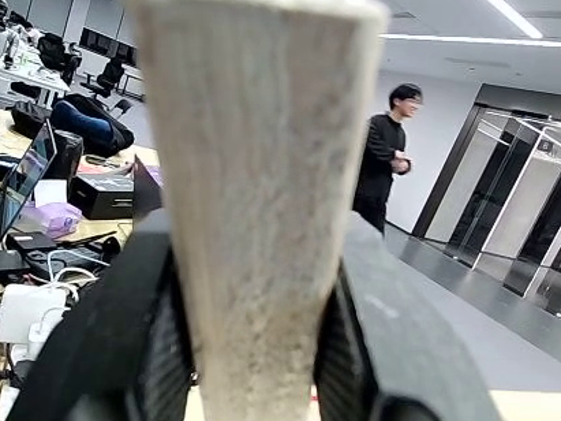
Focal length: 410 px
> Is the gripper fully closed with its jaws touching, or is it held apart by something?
Held apart by an object
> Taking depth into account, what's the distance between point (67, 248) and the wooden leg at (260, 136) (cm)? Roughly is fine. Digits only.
96
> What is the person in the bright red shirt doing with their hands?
The shirt is black, not red; their hands are held together in front
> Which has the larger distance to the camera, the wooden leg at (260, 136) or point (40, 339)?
point (40, 339)
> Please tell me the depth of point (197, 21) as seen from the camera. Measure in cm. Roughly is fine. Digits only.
5
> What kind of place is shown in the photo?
An office
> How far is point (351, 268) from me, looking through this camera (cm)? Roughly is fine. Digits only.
7
